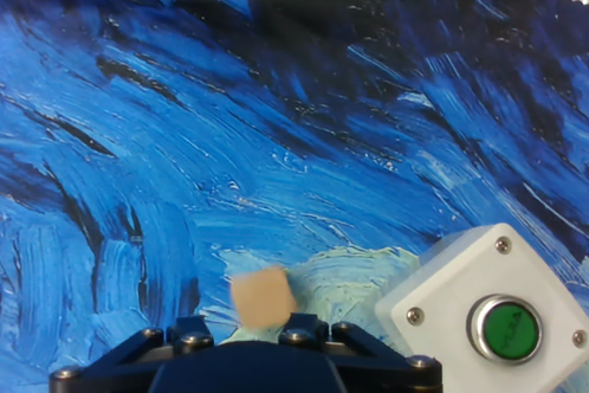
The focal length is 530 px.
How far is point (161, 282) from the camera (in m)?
0.31
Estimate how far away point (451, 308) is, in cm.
23.7
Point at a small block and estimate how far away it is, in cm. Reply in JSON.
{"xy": [260, 292], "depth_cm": 27.3}
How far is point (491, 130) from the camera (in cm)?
32.7
